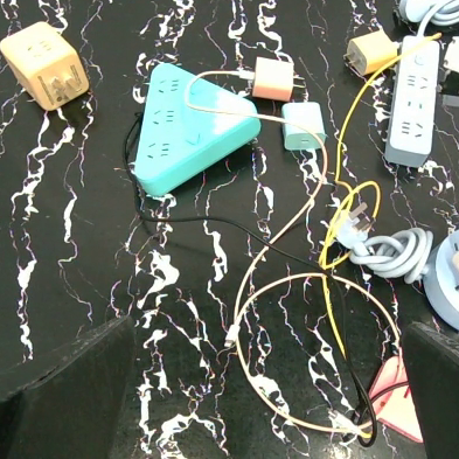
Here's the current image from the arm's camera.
Moving rightward in the image from the teal triangular strip at column 188, row 125, is the gripper heading away from or toward the white strip at column 415, row 102?
Answer: toward
The arm sets a ruler down so it separates the orange cube at column 46, row 64 from the hub. Which side of the ruler is the hub on in the image, right or left?
Answer: right
Taking x as the pixel column, increasing rightward, which object would argmin over x return: the teal triangular strip at column 188, row 125 or the hub?
Answer: the teal triangular strip
Is the orange cube at column 46, row 64's pixel column index in the image lower than the white strip at column 415, row 102's?
Answer: yes
